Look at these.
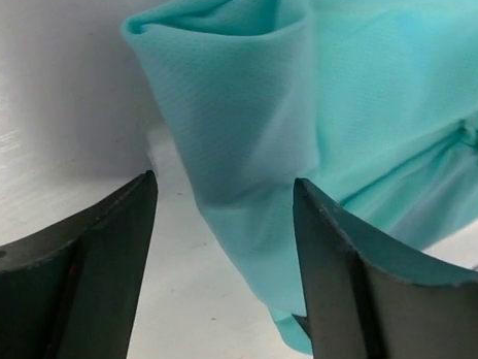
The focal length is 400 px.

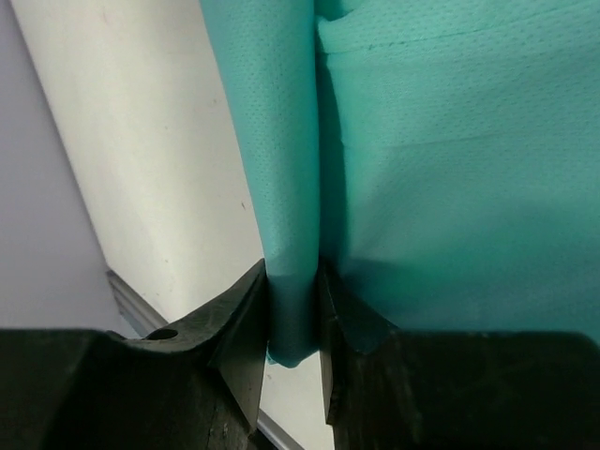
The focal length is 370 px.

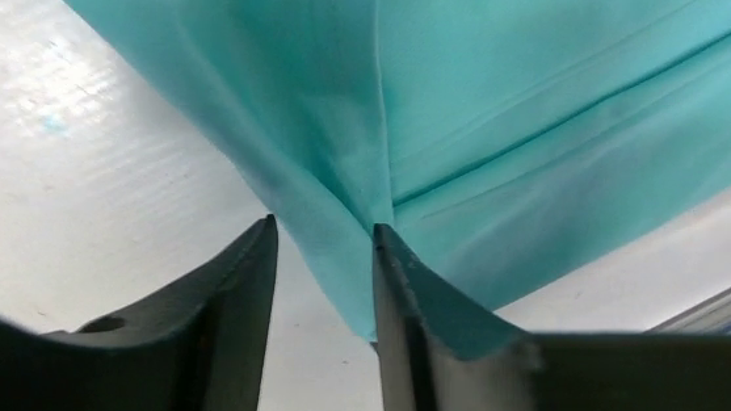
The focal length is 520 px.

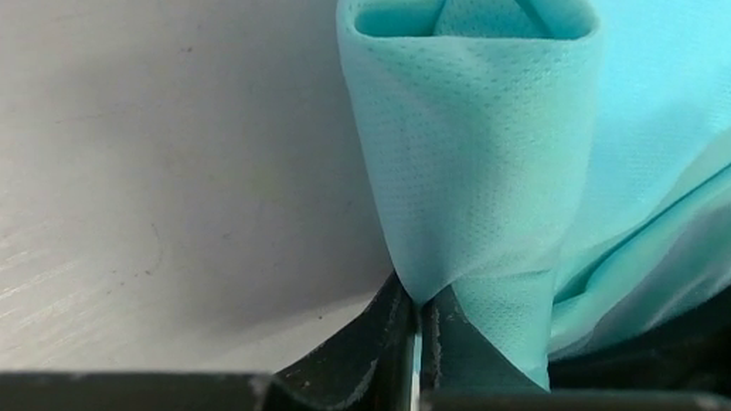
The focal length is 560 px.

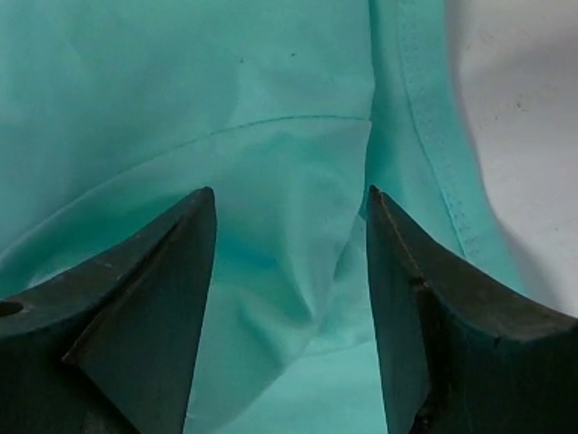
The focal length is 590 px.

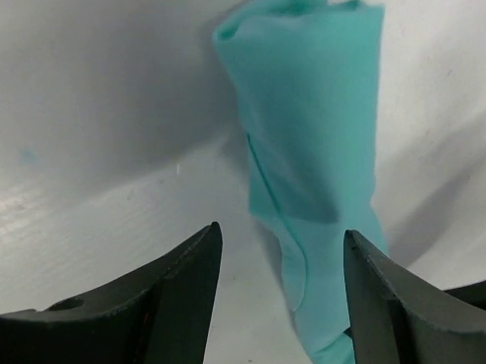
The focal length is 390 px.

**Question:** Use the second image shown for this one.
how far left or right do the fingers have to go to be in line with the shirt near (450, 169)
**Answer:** 4.2 cm right, approximately.

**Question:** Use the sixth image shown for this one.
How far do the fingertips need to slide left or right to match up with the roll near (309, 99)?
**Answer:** Estimate: 1.0 cm right.

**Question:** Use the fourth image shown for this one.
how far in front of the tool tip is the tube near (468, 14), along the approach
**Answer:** 1.5 cm in the pointing direction.

